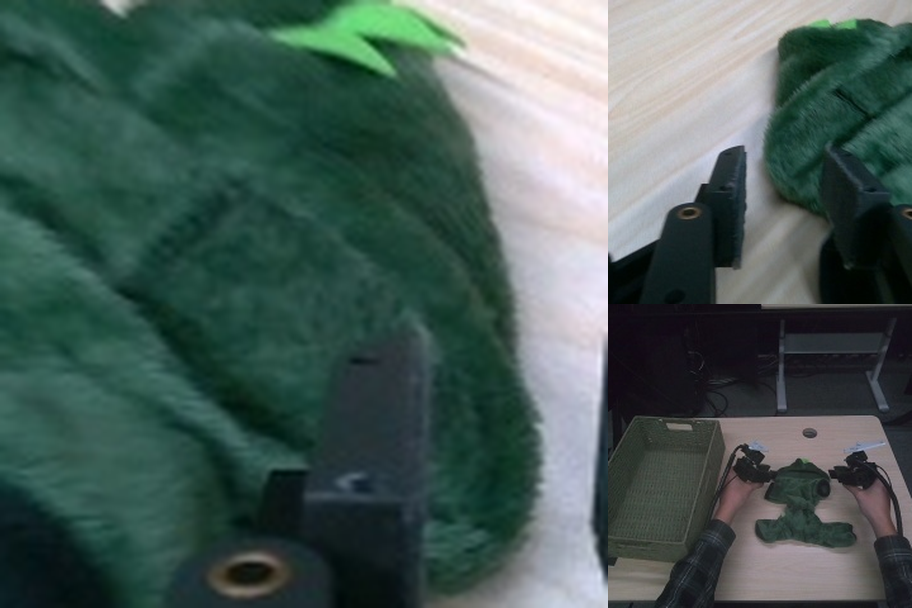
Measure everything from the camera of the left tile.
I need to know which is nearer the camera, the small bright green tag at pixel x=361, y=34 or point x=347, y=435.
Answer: point x=347, y=435
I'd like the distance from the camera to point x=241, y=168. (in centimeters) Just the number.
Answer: 15
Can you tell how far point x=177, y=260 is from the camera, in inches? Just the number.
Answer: 6
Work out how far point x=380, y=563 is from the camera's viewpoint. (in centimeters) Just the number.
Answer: 7
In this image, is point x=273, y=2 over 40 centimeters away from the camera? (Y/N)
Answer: N.
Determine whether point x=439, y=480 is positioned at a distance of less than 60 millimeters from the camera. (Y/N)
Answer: N.
